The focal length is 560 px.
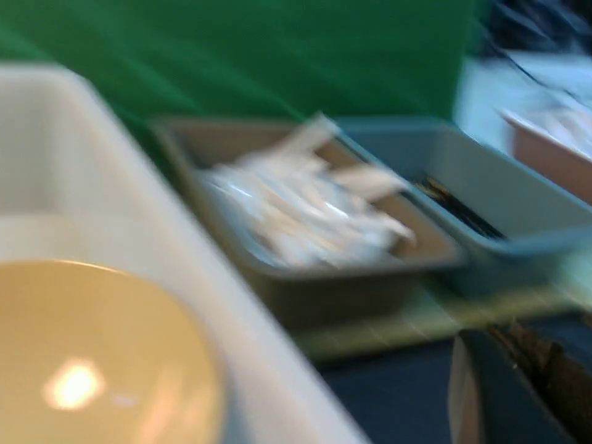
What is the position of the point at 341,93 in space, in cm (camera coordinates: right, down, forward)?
(6.4, -18.1, 78.6)

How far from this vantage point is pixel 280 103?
754mm

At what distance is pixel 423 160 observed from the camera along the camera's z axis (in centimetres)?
86.0

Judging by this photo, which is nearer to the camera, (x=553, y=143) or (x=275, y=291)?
(x=275, y=291)

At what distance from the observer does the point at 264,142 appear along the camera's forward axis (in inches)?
28.87

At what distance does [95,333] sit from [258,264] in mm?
142

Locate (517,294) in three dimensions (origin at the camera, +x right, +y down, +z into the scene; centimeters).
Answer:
(24.5, 8.1, 62.1)

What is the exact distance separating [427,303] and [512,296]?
0.106m

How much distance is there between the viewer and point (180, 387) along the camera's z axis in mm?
360

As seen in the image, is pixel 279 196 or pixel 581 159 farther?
pixel 581 159

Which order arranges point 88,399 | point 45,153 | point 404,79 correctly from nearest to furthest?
point 88,399
point 45,153
point 404,79

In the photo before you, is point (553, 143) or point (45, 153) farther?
point (553, 143)

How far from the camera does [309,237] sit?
1.942ft

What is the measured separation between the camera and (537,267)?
588 mm

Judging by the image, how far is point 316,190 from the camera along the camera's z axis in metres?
0.639

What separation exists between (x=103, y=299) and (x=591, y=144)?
3.027ft

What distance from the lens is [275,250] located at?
22.77 inches

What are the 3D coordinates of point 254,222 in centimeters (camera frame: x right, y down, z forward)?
(-4.5, 0.1, 60.5)

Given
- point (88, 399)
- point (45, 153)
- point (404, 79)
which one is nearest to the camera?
point (88, 399)

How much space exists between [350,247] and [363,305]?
0.070m

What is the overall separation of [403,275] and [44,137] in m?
0.383

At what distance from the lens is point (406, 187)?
654 mm

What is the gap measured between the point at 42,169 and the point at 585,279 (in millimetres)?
660
